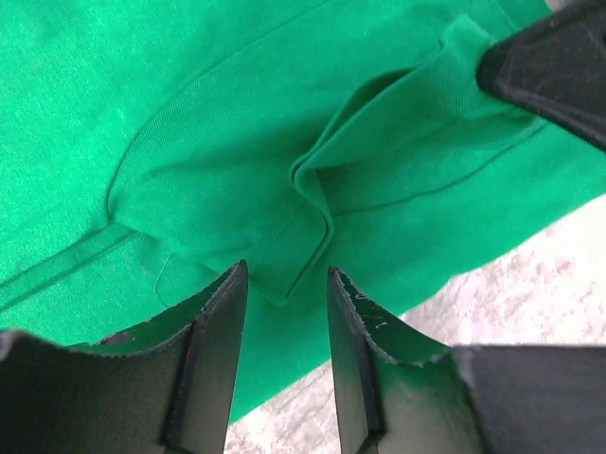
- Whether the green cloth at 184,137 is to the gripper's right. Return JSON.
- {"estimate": false}
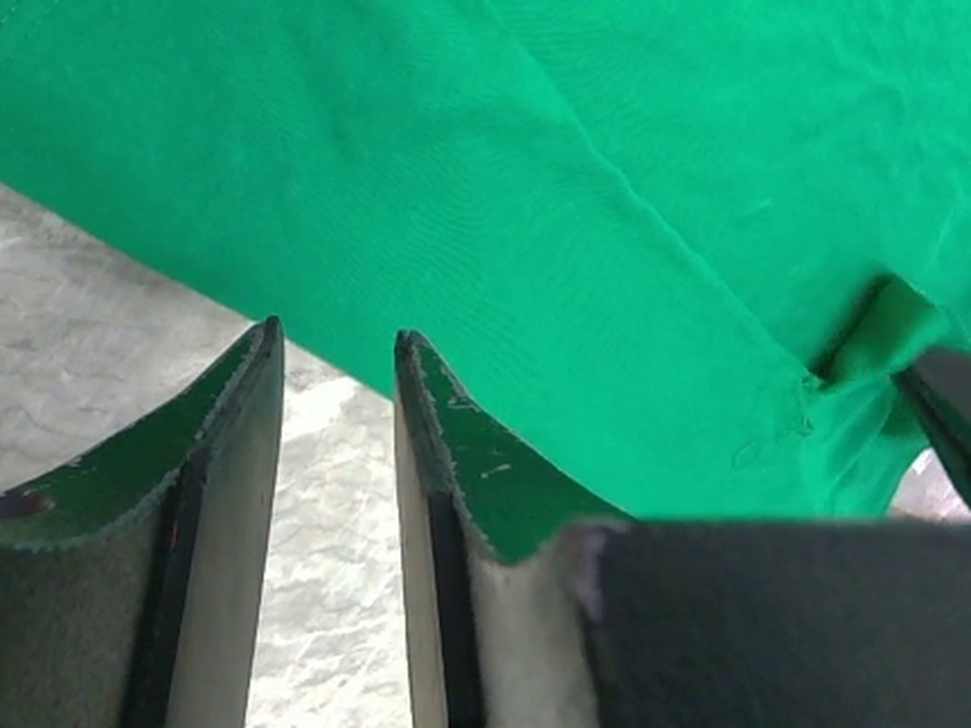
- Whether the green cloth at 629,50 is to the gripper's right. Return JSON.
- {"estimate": true}
